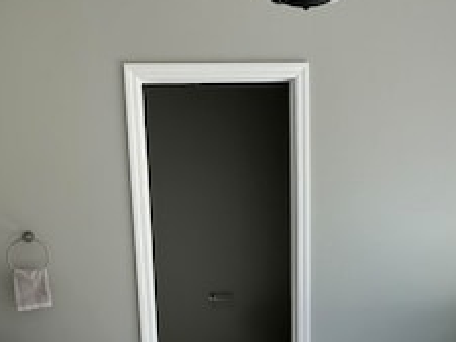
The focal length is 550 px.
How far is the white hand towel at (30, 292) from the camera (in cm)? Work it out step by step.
Opposite edges: (32, 267), (32, 311)
Real size ≈ 19.8 cm
Apparent size = 311 - 267 = 44 px
Distance from the camera = focal length * real size / apparent size = 550 * 19.8 / 44 = 247.5 cm
